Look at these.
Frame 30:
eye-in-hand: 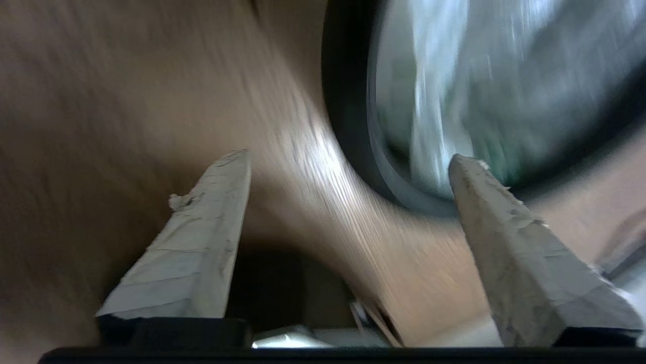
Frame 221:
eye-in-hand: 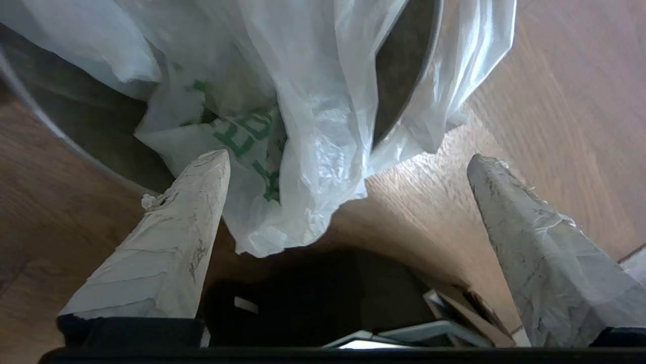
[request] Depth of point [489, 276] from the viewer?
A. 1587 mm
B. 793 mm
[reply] B
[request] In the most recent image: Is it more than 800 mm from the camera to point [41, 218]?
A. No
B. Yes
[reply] A
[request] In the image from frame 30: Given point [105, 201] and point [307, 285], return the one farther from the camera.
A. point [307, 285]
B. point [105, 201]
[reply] A
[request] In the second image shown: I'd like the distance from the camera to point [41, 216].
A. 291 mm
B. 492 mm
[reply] B
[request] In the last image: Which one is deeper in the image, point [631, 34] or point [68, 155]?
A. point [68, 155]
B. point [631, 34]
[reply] B
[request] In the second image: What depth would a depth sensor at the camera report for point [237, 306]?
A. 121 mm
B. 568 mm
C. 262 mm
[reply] B
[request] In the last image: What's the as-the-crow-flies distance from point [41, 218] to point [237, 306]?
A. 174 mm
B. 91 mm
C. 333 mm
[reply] C
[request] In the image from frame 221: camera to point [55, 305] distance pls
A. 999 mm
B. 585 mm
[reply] B
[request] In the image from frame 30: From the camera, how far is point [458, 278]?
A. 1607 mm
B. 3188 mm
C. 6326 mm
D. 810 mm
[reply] D
